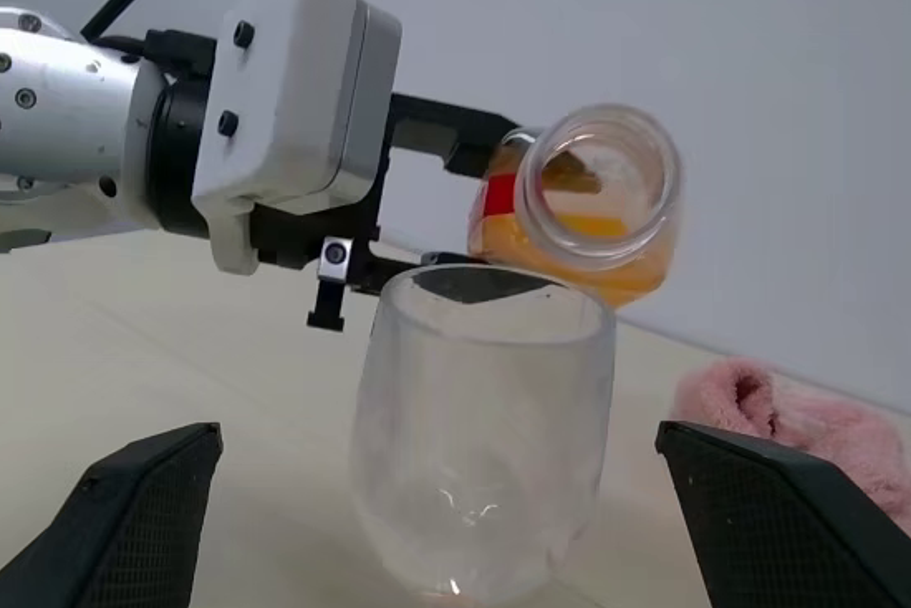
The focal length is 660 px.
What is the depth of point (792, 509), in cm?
7.1
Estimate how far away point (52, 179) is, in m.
0.195
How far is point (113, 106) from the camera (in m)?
0.189
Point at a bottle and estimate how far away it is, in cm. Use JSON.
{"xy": [598, 191], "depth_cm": 18.1}
